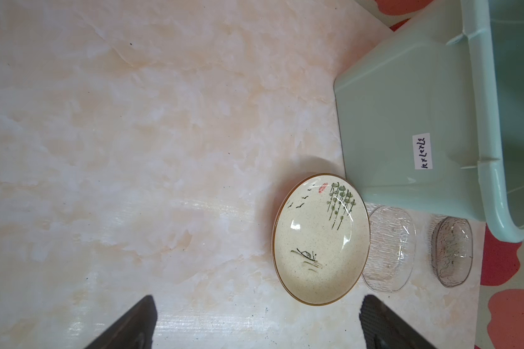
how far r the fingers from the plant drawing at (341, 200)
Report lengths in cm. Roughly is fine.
It's 29 cm.
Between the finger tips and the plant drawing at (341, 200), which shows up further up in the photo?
The plant drawing at (341, 200) is further up in the photo.
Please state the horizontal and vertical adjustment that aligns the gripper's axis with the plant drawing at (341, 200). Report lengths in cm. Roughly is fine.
It's 14 cm to the right and 9 cm down.
